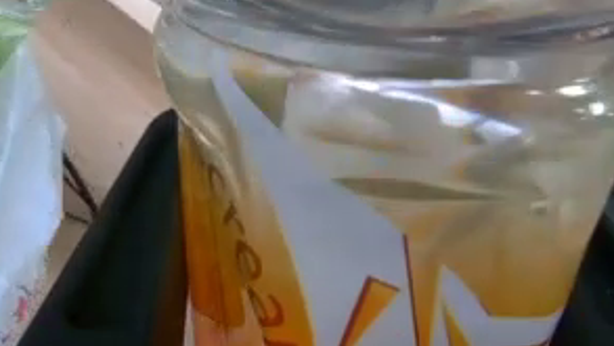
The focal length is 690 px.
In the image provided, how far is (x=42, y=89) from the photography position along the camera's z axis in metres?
0.373

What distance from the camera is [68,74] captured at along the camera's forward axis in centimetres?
58.3

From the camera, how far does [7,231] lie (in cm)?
35.5

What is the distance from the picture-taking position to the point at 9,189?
0.365m

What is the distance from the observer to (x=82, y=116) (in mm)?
587
